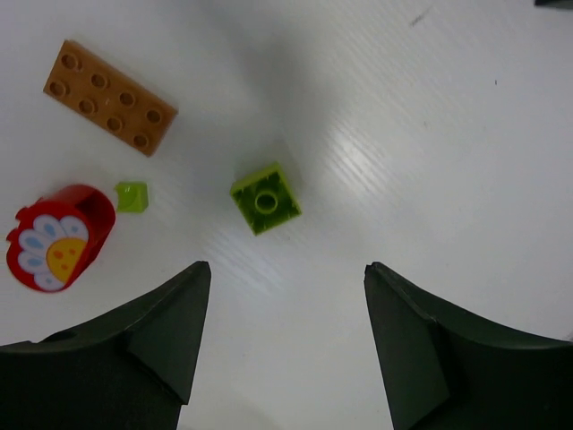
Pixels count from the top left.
- Estimate the real-world distance between the brown plate at x=109, y=97 and the yellow-green brick at x=265, y=198. Measure in millimeters. Roughly is fine.
- My estimate is 101 mm.
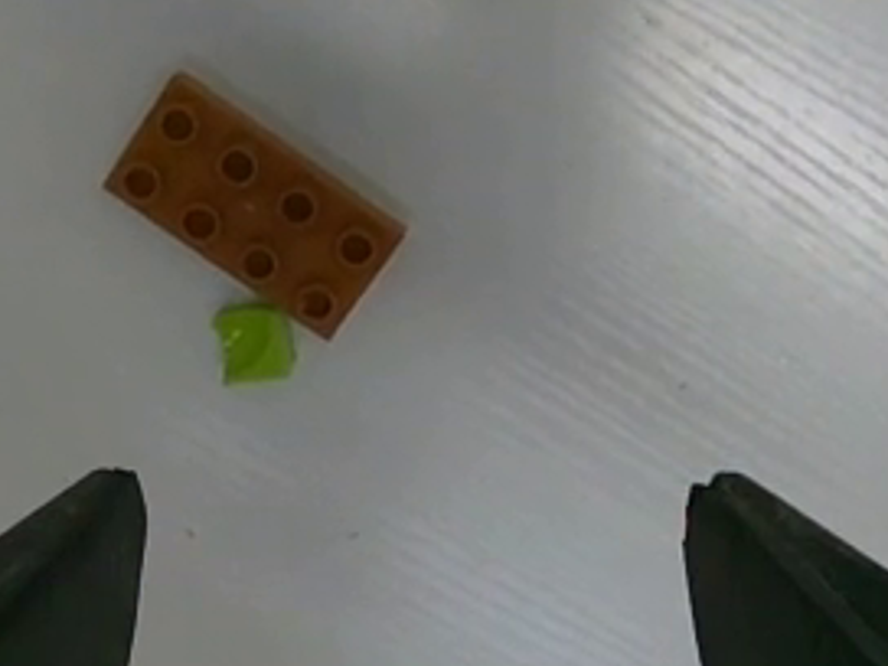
- Estimate the real-world distance between the orange-brown plate at x=256, y=200 and the yellow-green chip at x=253, y=344. Measure in millimeters. Roughly is fine.
- My estimate is 34 mm.
